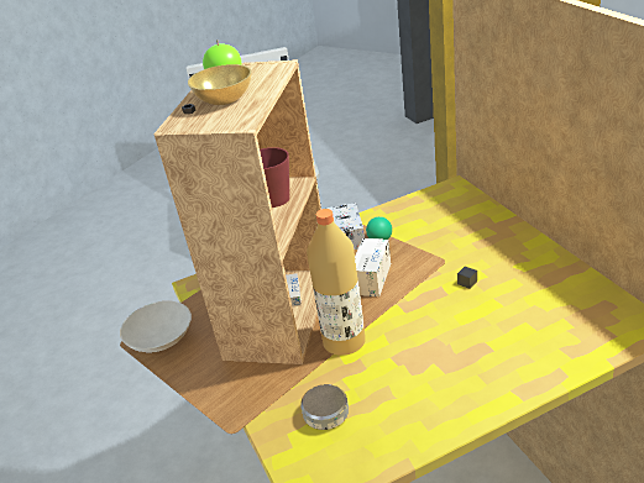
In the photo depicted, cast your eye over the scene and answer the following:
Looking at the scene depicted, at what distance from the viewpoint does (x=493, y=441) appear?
2.17 meters

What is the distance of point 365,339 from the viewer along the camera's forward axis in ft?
4.64

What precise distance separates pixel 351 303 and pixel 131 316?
51.3cm

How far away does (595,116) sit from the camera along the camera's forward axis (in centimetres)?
134.3

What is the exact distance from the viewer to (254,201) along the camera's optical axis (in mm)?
1173

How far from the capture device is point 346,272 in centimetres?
128.1

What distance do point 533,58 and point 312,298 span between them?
69.1 cm

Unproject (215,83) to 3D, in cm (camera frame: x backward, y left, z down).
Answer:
(-124.4, 18.8, -28.0)

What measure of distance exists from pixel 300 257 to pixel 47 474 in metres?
1.34

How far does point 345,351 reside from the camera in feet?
4.54

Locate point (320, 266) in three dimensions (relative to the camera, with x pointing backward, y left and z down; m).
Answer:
(-1.266, 0.002, 0.045)

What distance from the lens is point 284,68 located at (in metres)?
1.30

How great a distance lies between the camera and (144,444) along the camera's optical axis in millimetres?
2361

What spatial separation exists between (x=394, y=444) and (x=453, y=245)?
594 mm

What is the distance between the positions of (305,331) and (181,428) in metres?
1.15

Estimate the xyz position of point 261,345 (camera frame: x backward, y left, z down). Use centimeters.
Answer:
(-137.4, 12.0, 20.6)

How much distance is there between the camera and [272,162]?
1.40 m
